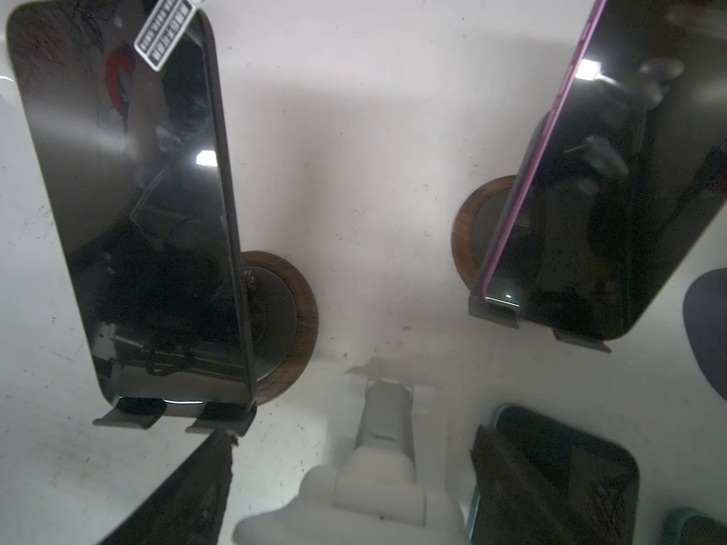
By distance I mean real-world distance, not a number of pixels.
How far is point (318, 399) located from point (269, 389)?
1.16 inches

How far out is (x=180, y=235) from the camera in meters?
0.110

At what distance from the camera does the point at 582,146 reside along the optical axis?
0.122m

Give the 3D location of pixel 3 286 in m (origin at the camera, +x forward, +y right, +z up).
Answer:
(0.217, -0.265, -0.010)

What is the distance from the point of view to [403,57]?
0.838 ft

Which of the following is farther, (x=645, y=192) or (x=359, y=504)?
(x=645, y=192)

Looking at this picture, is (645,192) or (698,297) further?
(698,297)

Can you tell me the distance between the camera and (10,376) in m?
0.199

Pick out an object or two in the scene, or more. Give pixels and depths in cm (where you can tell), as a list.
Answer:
- black phone (133, 189): 10.7 cm
- flat white folding stand (385, 425)

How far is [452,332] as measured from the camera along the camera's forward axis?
0.192 meters

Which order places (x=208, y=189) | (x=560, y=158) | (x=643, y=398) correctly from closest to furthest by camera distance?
1. (x=208, y=189)
2. (x=560, y=158)
3. (x=643, y=398)

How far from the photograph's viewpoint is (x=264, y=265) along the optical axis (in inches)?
7.94

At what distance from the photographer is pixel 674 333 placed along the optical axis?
0.185 m

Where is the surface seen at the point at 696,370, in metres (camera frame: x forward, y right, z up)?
(0.179, 0.188, -0.052)

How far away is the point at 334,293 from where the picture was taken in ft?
0.665

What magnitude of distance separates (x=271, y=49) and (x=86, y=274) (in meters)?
0.241

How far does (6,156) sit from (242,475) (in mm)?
320

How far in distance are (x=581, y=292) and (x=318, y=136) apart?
0.652ft
